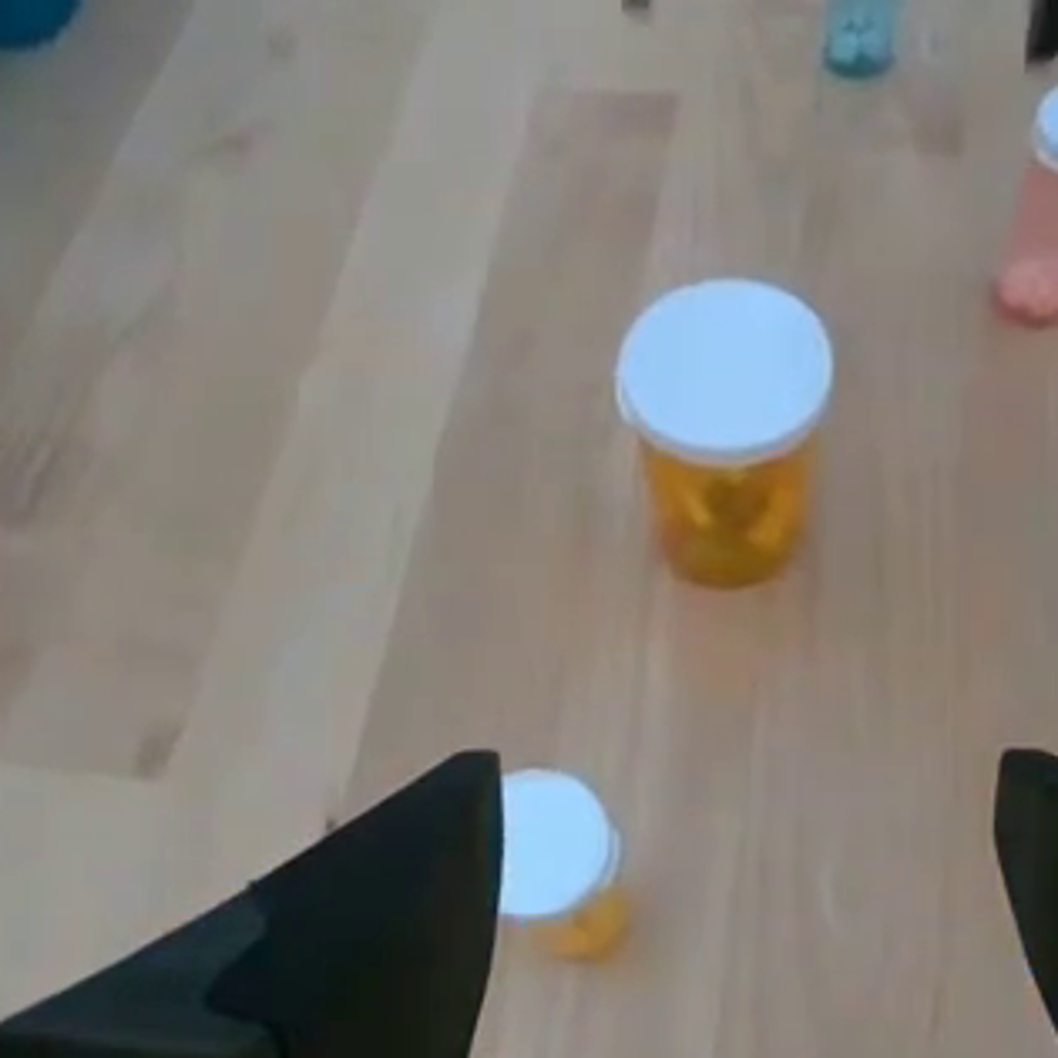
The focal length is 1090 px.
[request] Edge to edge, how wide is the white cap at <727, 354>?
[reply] 0.044 metres.
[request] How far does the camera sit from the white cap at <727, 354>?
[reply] 0.226 metres.
